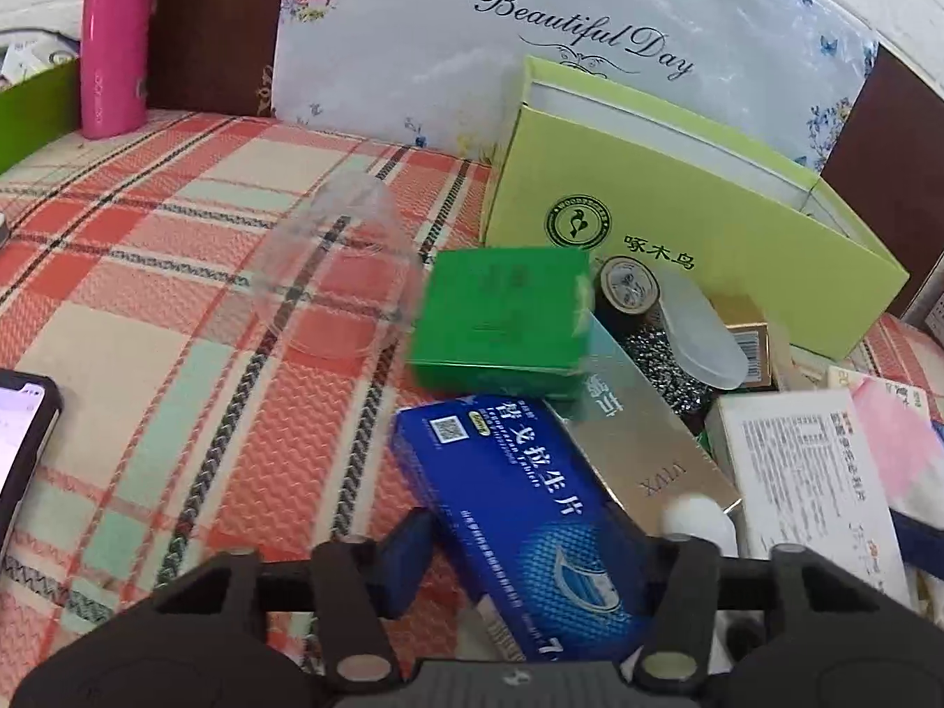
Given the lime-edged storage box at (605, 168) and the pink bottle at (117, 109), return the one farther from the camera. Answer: The pink bottle
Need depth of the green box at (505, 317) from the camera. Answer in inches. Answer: ~7.3 inches
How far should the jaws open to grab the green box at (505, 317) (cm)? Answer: ~6.3 centimetres
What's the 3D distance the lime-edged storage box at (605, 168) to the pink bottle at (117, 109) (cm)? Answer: ~39.4 centimetres
